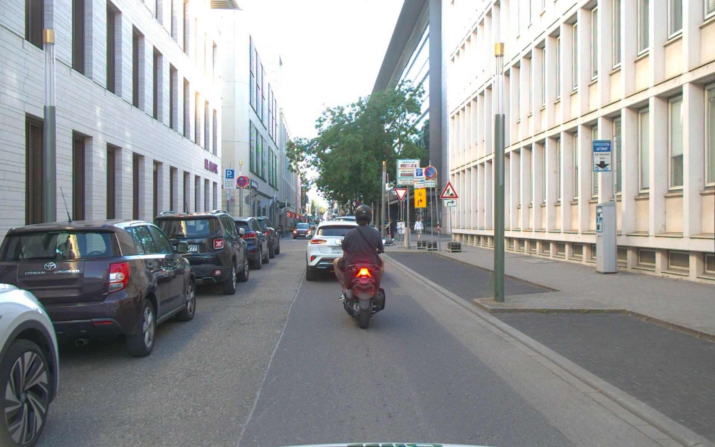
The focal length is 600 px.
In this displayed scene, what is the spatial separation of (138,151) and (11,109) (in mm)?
8340

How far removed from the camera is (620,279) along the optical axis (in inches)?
518

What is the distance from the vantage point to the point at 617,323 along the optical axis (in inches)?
344

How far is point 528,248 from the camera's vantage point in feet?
74.0

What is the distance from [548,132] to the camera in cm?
1998

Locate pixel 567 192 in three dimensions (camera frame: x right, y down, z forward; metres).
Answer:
(6.35, -0.80, 18.69)

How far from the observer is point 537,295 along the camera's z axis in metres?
11.4

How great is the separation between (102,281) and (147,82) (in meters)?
16.9

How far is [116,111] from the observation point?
18.4m

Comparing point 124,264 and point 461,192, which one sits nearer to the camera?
point 124,264

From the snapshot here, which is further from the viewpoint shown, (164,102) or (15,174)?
(164,102)

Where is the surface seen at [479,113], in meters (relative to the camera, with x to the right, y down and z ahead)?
(5.63, -4.93, 29.07)

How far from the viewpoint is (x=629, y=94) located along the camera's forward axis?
48.4 ft

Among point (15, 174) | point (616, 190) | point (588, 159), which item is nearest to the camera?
point (15, 174)

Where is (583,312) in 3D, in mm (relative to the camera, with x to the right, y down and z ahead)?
(3550, 1426, 9687)

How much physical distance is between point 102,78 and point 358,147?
3111 centimetres

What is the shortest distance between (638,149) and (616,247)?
7.76ft

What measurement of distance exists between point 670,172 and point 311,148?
42.2 metres

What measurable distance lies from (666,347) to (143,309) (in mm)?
5996

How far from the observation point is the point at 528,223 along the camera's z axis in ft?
74.0

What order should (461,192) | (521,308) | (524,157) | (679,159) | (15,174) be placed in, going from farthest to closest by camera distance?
(461,192), (524,157), (679,159), (15,174), (521,308)

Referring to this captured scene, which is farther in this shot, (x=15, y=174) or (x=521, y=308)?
(x=15, y=174)

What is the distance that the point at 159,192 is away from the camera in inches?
936
